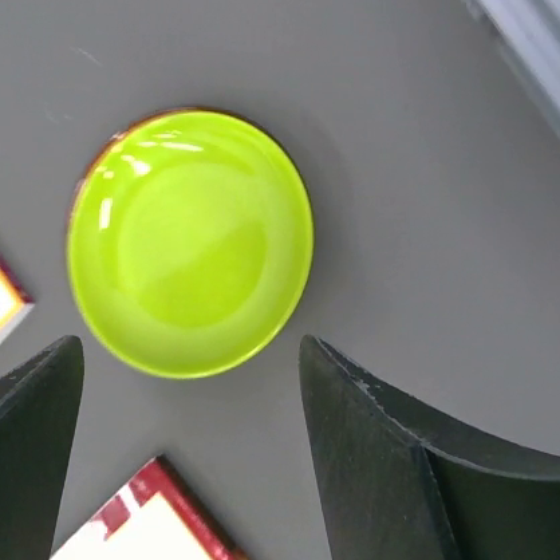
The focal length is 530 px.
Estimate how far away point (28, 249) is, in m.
0.371
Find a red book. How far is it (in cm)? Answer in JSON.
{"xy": [152, 539], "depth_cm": 31.0}
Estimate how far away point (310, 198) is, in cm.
30.3
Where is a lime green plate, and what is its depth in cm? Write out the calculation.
Position in the image: (190, 237)
Edge pixels: (190, 110), (190, 377)
Apparent span = 377 − 110 = 267 px
Actual span ≈ 15.3 cm
Distance = focal length × actual span / apparent span = 530 × 15.3 / 267 = 30.4 cm
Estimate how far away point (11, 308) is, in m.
0.359
